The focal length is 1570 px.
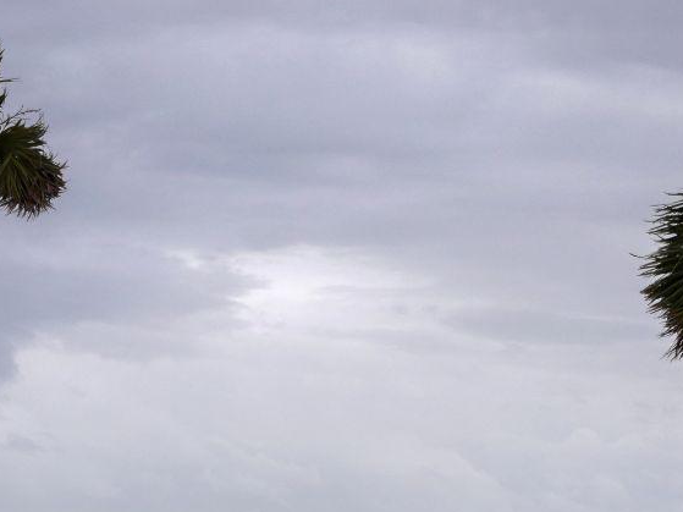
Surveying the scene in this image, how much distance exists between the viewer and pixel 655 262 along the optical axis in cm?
1493

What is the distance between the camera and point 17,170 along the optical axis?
14.1 m

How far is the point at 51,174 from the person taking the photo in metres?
14.7

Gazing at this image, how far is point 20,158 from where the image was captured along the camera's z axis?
14203mm

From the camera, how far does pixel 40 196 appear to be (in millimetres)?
14543

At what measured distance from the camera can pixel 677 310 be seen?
46.7 feet
